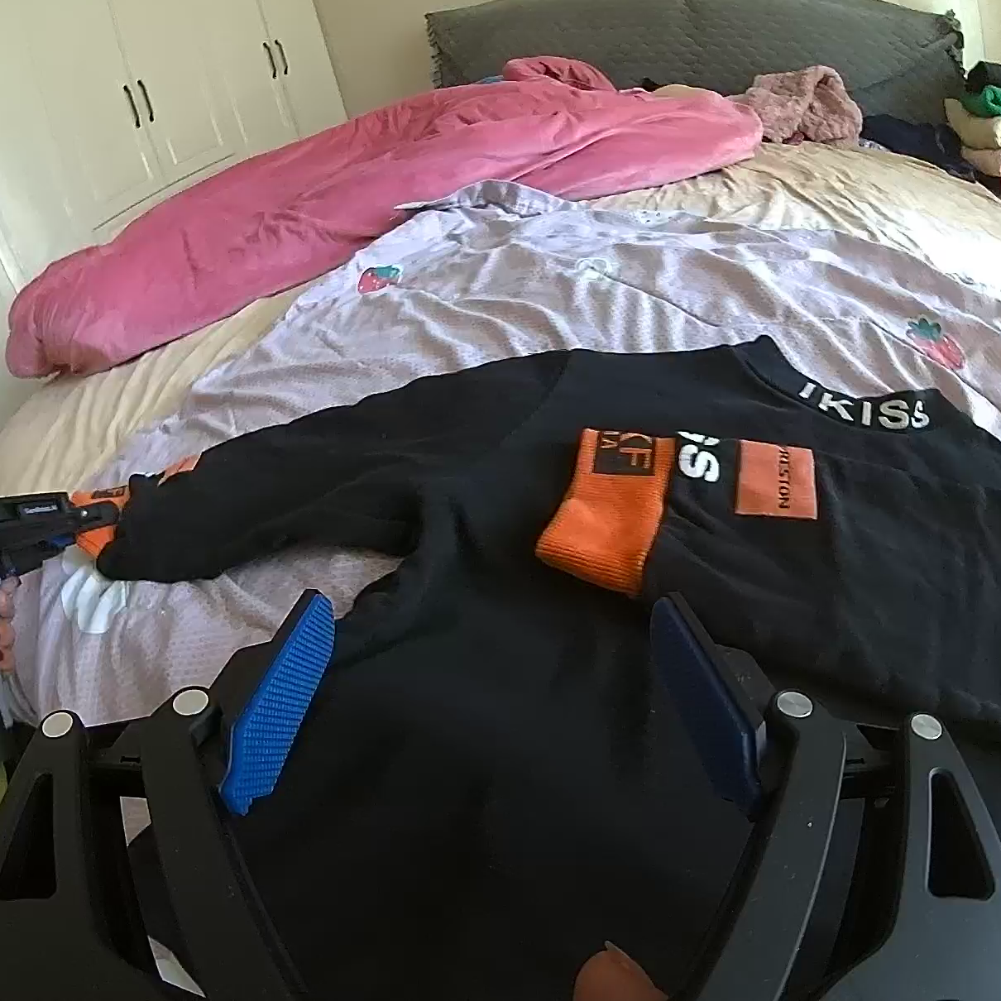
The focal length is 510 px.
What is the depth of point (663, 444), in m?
0.25
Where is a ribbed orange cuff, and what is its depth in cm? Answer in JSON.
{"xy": [600, 536], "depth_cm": 21.6}
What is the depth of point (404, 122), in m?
0.93
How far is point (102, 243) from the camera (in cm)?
141.4
